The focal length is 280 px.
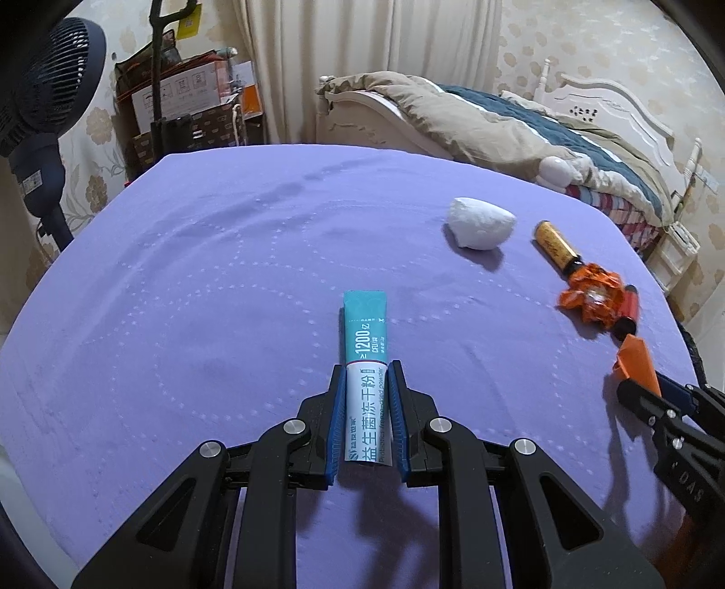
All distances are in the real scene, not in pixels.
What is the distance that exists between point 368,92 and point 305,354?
41.31 inches

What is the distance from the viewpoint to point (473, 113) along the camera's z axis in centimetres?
53.5

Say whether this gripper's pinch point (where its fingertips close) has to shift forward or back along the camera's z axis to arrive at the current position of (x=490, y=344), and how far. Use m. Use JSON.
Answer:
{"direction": "forward", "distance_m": 0.021}

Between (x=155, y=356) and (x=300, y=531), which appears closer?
(x=300, y=531)

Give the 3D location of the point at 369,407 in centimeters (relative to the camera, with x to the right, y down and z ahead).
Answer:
(0.2, 4.1, 10.6)

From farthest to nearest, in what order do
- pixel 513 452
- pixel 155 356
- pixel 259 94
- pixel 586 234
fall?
pixel 259 94 > pixel 586 234 > pixel 155 356 > pixel 513 452

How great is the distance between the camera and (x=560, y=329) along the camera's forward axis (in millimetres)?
161

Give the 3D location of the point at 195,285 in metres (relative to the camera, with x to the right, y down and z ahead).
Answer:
(-0.118, -0.013, 0.165)

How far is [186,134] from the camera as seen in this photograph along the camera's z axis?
0.518 meters

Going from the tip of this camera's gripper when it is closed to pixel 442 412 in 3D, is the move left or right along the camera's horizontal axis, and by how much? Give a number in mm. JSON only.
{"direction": "right", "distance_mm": 38}

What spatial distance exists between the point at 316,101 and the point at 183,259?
1698mm

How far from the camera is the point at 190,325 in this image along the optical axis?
5.69 inches

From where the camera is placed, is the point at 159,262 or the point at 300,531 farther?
the point at 159,262

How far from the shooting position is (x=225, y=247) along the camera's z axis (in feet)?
0.629

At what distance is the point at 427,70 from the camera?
1501 millimetres

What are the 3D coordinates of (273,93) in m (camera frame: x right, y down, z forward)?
(-0.582, -1.328, 1.297)

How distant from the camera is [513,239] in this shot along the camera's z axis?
8.93 inches

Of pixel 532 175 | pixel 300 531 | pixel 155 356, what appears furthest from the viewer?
pixel 532 175

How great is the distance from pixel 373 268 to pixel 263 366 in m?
0.096

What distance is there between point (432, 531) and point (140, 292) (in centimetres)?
23.5

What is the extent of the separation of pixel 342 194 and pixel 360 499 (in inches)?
9.64

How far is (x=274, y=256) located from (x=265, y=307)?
4.6 cm

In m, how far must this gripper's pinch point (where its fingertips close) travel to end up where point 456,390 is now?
0.047

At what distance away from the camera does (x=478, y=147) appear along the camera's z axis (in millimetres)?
432

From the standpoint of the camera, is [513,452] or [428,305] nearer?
[513,452]

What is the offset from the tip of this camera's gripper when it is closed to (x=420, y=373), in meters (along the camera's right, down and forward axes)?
(0.028, 0.001, 0.007)

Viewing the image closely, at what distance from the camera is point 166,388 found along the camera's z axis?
4.62 inches
